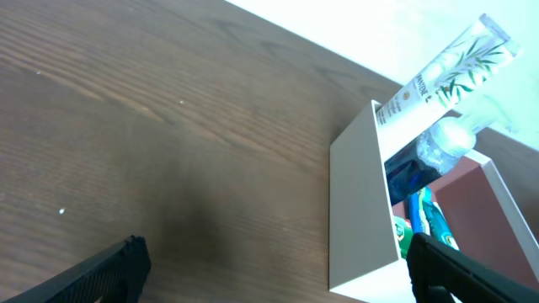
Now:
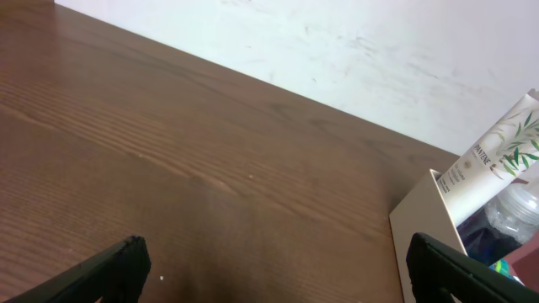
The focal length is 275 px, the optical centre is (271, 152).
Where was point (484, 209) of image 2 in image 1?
[416, 141]
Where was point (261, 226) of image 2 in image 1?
[188, 156]
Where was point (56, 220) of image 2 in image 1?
out of view
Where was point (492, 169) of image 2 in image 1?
[427, 101]
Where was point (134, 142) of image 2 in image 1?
[29, 55]
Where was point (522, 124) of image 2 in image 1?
[465, 52]
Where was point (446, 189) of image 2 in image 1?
[383, 121]
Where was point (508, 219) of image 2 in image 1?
[434, 151]
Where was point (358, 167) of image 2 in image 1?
[306, 96]
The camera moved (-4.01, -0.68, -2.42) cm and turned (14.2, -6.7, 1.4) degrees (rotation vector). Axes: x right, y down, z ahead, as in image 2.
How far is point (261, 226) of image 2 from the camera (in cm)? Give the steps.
Match in image 1: (188, 156)
Lens distortion: small
Corrected for the turn = (188, 156) rotated by (-14.2, 6.7, -1.4) degrees = (221, 227)
Disparity in x = 221 - 261 = -40 px
Pixels from centre = 221 - 271 = -50 px
Depth = (focal length · move right - pixels from centre · move ahead) / disparity = (275 · (-4.01) - (-50) · (-2.42)) / (-40) = (-1102.75 - 121) / (-40) = -1223.75 / (-40) = 30.6 cm
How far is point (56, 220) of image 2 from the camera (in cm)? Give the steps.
Match in image 1: out of view, so can't triangulate
Depth ≈ 23.6 cm
